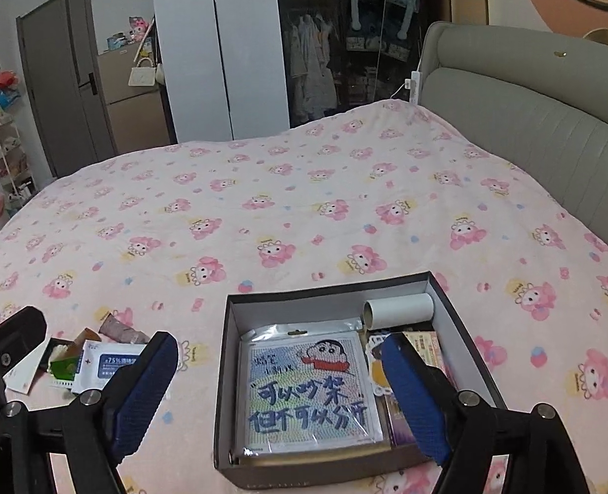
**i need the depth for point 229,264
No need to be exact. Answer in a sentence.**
Point 229,264 appears at a camera distance of 596 millimetres.

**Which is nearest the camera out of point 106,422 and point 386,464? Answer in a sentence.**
Comparing point 106,422 and point 386,464, the smaller distance from the camera belongs to point 106,422.

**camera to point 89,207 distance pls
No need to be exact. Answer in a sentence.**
Measured from the camera, point 89,207 is 832 millimetres away.

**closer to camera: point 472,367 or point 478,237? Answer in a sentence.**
In the depth comparison of point 472,367 and point 478,237, the closer one is point 472,367.

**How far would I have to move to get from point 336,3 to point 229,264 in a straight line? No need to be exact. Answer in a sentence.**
The distance from point 336,3 to point 229,264 is 1898 millimetres.

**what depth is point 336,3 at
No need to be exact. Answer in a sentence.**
Judging by eye, point 336,3 is 1507 millimetres from the camera.

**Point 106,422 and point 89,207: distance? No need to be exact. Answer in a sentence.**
The Euclidean distance from point 106,422 to point 89,207 measures 1039 millimetres.

